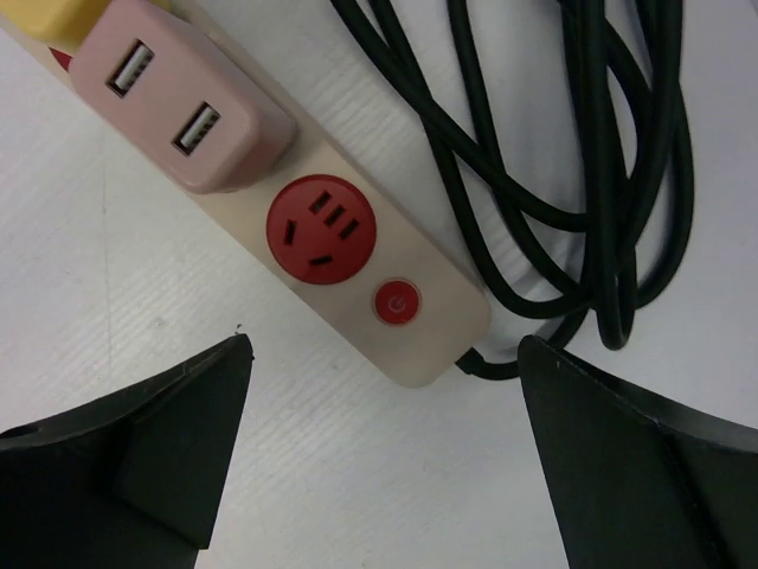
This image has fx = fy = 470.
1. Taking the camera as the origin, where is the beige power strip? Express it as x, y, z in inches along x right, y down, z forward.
(0.3, -0.1, 6.4)
